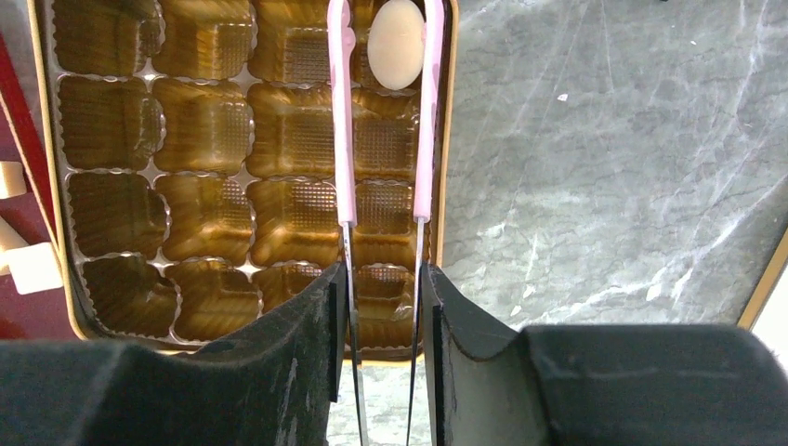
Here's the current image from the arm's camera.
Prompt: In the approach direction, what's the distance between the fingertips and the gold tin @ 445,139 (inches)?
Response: Close to 2.4 inches.

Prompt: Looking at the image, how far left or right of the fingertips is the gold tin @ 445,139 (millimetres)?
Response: Around 25 millimetres right.

